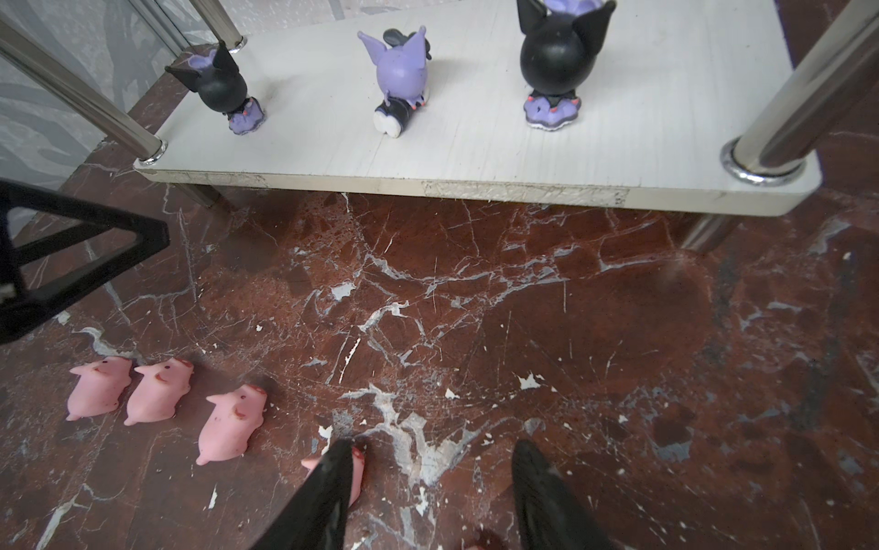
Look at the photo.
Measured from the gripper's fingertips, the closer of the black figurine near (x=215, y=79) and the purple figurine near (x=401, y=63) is the purple figurine.
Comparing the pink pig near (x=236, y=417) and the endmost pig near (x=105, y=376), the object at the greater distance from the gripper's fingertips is the endmost pig.
